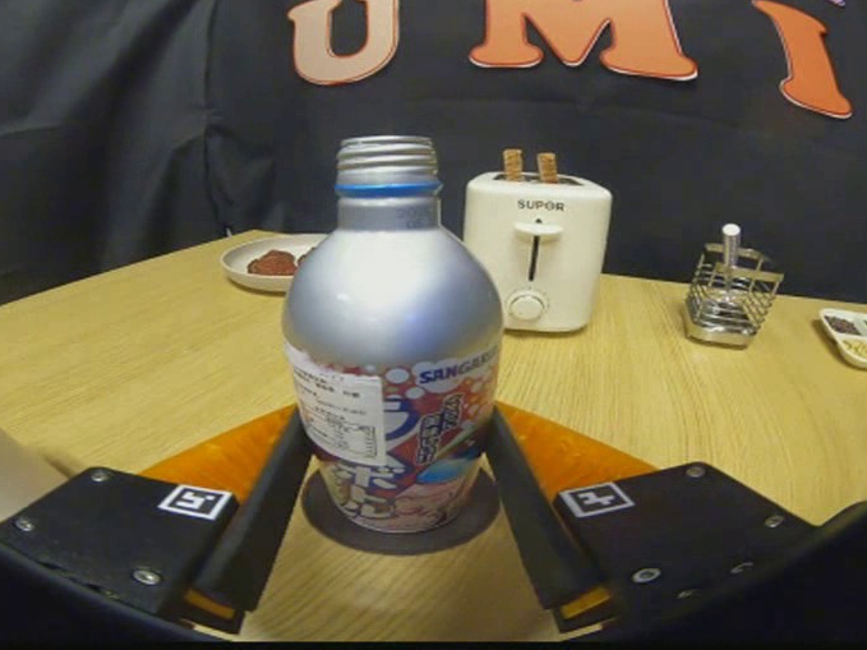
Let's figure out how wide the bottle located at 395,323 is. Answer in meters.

Around 0.059m

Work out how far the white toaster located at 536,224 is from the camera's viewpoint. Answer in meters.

Around 0.341m

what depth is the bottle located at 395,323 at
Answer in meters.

Around 0.098m

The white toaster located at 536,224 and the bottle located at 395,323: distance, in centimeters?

Around 28.0cm

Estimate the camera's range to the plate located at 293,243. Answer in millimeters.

Around 624mm

